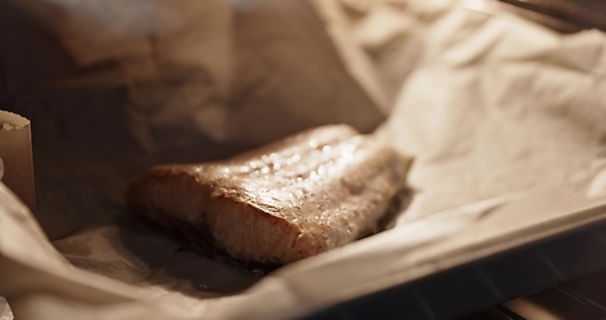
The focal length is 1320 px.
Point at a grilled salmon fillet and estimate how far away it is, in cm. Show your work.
Location: (279, 195)
Endpoints: (132, 211), (404, 179)
Size in the image = sqrt((404 - 132)^2 + (211 - 179)^2) = 274 px
Real size ≈ 11.5 cm
Depth = focal length * real size / size in the image = 1320 * 11.5 / 274 = 55.4 cm
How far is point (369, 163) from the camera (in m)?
0.579
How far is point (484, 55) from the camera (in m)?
0.621
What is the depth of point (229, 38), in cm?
63.8
